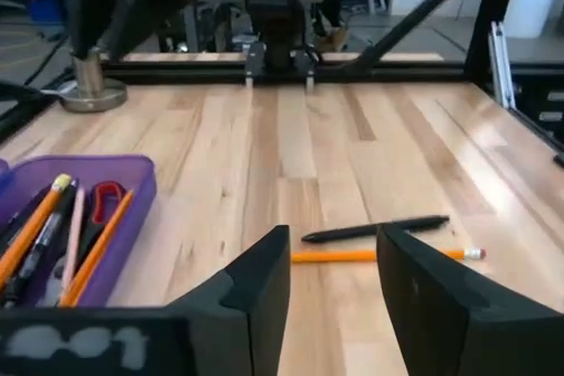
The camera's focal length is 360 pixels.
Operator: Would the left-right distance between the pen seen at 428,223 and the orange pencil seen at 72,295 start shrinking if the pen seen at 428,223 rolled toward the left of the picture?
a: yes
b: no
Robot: a
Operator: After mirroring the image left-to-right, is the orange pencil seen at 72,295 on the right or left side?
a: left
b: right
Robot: b
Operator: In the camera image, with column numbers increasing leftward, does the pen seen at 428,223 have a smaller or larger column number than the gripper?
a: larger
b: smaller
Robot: b
